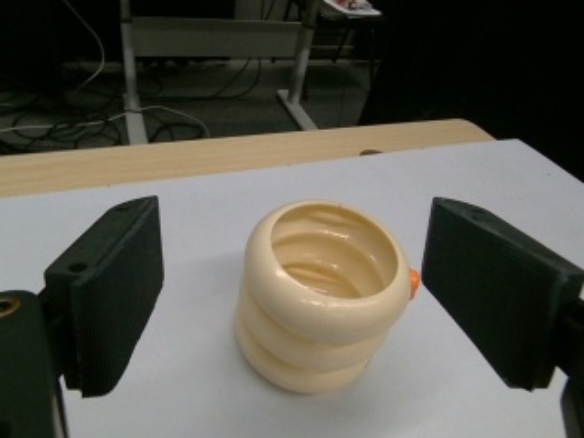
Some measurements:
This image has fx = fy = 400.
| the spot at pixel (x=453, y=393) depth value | 0.3 m. |
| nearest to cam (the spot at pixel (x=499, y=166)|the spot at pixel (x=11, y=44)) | The spot at pixel (x=499, y=166). |
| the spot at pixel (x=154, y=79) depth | 1.9 m. |
